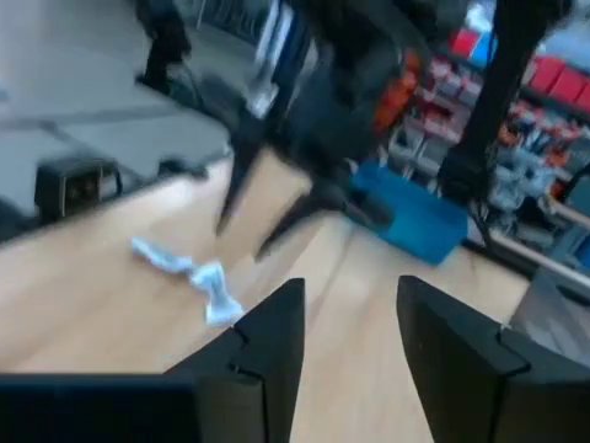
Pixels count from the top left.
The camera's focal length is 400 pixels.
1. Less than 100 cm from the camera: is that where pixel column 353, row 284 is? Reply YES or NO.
YES
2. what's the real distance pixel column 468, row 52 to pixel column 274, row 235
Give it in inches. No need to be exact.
83 in
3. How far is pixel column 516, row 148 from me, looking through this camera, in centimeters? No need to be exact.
196 cm
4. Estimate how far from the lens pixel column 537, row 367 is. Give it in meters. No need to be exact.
0.06 m
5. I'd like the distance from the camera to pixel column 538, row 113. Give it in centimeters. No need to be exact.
188 cm
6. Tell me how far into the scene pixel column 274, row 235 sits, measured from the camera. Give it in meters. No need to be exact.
0.32 m
